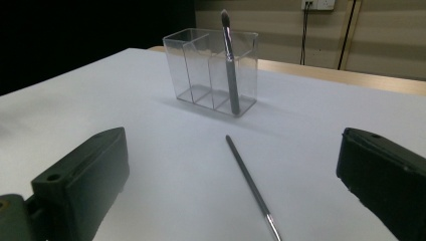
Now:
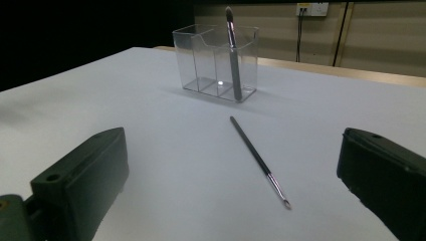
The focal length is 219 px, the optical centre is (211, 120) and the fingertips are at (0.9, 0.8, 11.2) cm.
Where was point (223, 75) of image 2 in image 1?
[219, 87]
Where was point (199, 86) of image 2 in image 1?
[193, 97]
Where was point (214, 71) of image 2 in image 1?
[209, 82]
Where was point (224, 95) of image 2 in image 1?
[221, 108]
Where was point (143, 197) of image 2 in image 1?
out of view
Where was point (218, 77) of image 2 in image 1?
[213, 88]
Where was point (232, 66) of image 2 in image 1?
[229, 78]
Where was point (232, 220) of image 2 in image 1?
out of view
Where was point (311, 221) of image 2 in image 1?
out of view
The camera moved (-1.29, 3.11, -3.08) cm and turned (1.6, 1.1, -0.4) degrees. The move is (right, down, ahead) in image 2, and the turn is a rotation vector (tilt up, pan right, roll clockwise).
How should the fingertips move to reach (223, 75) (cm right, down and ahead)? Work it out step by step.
Same point in image 1: (219, 87)
Lens distortion: small
Without the rotation = (219, 87) rotated by (-1.6, -1.1, 0.4) degrees = (215, 93)
Parallax in y = 93 − 75 = 18 px
Pixels from centre = 93 − 120 = -27 px
Depth = (focal length × move down − pixels from centre × move ahead) ÷ parallax = (219 × 3.11 − (-27) × (-3.08)) ÷ 18 = (681.09 − 83.16) ÷ 18 = 597.93 ÷ 18 = 33.2 cm
Right of the camera = (x − centre x) × depth ÷ focal length = (223 − 211) × 33.2 ÷ 219 = 1.8 cm
Down from the camera = (y − centre y) × depth ÷ focal length = (75 − 120) × 33.2 ÷ 219 = -6.8 cm
Offset = (right, down, depth) − fingertips = (1.8, -6.8, 33.2) − (0.9, 0.8, 11.2) = (0.9, -7.6, 22.0) cm
Is that point where the fingertips would close? no
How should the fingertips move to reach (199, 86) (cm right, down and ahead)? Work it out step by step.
Same point in image 1: (193, 97)
Lens distortion: small
Without the rotation = (193, 97) rotated by (-1.6, -1.1, 0.4) degrees = (189, 103)
Parallax in y = 103 − 86 = 17 px
Pixels from centre = 103 − 120 = -17 px
Depth = (focal length × move down − pixels from centre × move ahead) ÷ parallax = (219 × 3.11 − (-17) × (-3.08)) ÷ 17 = (681.09 − 52.36) ÷ 17 = 628.73 ÷ 17 = 37.0 cm
Right of the camera = (x − centre x) × depth ÷ focal length = (199 − 211) × 37.0 ÷ 219 = -2.0 cm
Down from the camera = (y − centre y) × depth ÷ focal length = (86 − 120) × 37.0 ÷ 219 = -5.7 cm
Offset = (right, down, depth) − fingertips = (-2.0, -5.7, 37.0) − (0.9, 0.8, 11.2) = (-2.9, -6.5, 25.8) cm
Is that point where the fingertips would close? no
